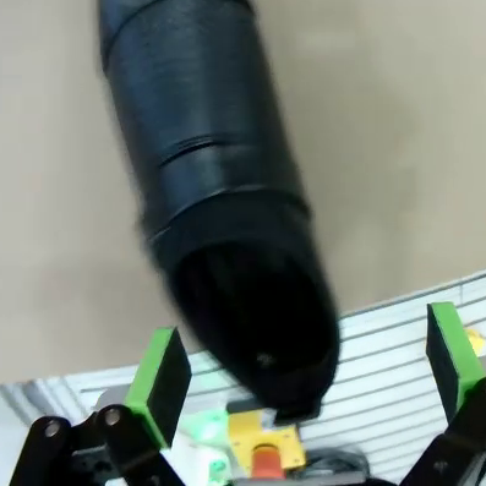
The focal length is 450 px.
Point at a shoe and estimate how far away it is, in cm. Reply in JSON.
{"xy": [200, 143], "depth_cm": 17.2}
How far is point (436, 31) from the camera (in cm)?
23.6
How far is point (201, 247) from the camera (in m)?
0.159
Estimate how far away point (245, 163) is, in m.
0.174
